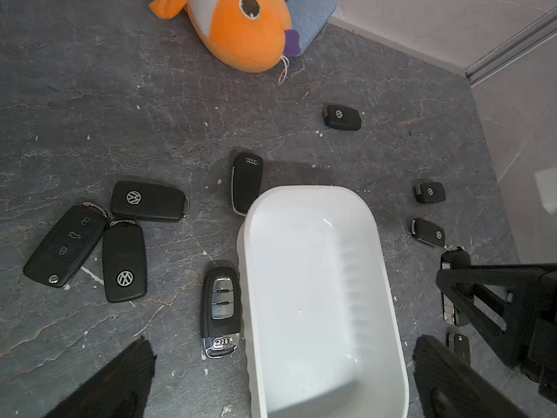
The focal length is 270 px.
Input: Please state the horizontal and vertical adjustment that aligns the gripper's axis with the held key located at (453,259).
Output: Right: 15.9 cm, down: 7.0 cm.
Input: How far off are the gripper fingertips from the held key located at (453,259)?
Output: 22.4 cm.
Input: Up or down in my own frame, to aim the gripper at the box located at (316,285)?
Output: Down.
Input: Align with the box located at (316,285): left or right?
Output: Right.
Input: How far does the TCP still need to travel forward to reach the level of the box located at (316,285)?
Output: 19.4 cm.
